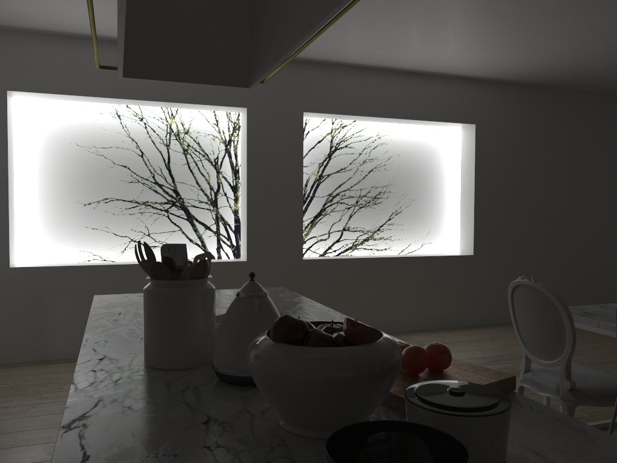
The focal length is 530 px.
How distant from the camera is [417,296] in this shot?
16.4 feet

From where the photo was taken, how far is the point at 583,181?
18.5ft

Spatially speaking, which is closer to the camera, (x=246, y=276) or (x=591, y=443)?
(x=591, y=443)

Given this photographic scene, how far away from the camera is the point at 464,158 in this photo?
17.4 ft

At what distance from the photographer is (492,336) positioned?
476 cm

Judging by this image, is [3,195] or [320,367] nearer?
[320,367]

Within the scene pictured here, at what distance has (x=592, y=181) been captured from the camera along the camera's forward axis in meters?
5.67

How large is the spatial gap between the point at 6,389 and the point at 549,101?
5.33 m

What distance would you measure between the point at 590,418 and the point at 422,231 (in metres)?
2.80

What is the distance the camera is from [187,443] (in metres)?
0.85

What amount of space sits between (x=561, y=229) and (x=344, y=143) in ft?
8.09

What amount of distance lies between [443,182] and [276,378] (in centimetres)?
496

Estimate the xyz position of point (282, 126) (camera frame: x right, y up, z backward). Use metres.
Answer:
(-0.22, 0.88, -4.49)

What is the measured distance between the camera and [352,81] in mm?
4693

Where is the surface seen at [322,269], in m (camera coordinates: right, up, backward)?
(0.12, -0.33, -4.66)

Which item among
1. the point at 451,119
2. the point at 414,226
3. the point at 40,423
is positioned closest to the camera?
the point at 40,423

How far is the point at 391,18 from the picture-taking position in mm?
3535

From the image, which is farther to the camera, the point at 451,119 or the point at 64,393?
the point at 451,119

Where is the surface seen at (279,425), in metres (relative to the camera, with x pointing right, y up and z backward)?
(-0.05, -0.34, -0.93)

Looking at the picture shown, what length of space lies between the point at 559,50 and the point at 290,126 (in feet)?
7.27

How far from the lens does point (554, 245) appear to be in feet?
18.1

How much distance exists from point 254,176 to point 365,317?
5.26ft

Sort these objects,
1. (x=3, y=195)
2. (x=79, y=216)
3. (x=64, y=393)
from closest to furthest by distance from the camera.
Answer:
(x=64, y=393), (x=3, y=195), (x=79, y=216)
